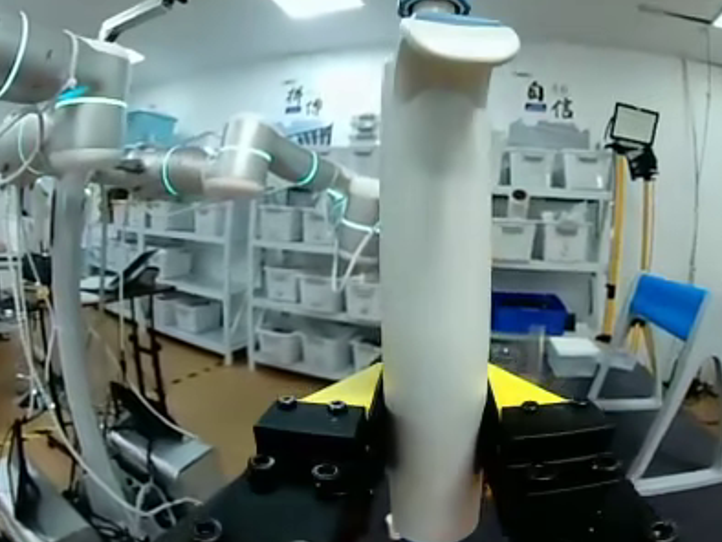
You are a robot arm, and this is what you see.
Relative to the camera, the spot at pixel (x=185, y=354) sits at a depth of 2.94m.
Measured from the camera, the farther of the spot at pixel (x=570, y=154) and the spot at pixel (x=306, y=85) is the spot at pixel (x=306, y=85).
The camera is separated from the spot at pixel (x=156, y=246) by 3.49m.
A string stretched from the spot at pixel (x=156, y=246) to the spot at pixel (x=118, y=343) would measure 1.07m.
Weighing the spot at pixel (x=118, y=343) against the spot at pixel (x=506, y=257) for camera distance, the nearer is the spot at pixel (x=506, y=257).
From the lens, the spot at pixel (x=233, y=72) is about 3.36m away.
